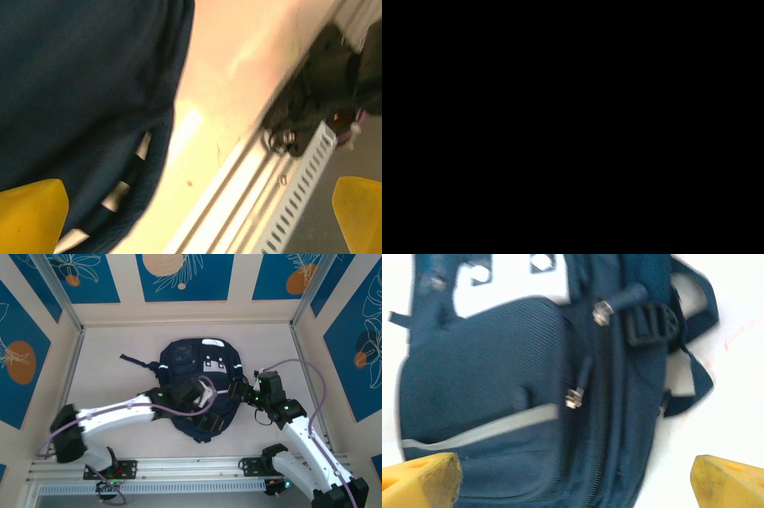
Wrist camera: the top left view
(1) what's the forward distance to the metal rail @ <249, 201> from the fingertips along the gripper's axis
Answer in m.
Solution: 0.138 m
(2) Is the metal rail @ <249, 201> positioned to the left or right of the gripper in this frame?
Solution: right
